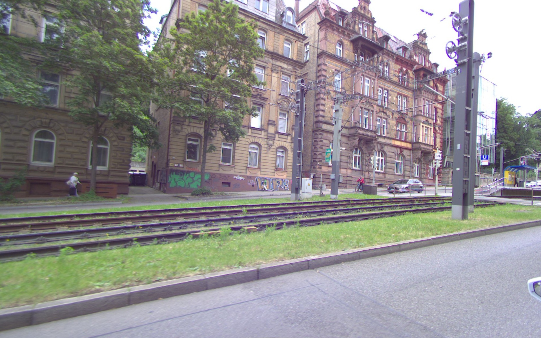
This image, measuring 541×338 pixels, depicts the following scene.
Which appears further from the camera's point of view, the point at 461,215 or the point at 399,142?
the point at 399,142

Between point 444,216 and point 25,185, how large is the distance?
22.4 m

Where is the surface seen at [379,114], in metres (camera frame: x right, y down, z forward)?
(13.74, -6.94, 35.50)

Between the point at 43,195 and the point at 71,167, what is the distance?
2248mm

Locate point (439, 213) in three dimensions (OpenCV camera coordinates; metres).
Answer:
(5.78, 1.43, 9.61)

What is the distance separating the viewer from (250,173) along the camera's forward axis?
25452 millimetres

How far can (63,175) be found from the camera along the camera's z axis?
18093mm

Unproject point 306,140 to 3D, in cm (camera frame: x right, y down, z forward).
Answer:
(390, -335, 3132)

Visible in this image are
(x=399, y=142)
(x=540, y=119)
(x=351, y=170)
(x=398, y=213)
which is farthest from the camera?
(x=540, y=119)

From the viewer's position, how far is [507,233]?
280 inches

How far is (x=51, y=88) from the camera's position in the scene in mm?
18218

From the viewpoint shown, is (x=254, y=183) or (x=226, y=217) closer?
(x=226, y=217)

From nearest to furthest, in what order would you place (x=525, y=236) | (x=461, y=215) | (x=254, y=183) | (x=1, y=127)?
1. (x=525, y=236)
2. (x=461, y=215)
3. (x=1, y=127)
4. (x=254, y=183)

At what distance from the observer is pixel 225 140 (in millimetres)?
22098

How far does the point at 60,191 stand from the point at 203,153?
9314mm

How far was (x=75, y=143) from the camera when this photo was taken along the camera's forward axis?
18.5 meters

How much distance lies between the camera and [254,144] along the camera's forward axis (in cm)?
2602

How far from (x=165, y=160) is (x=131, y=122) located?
5.72 m

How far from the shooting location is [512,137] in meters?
54.2

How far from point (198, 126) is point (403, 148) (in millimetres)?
28485

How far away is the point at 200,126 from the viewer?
23.0 m

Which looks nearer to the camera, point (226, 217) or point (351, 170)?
point (226, 217)

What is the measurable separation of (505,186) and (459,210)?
96.5 feet
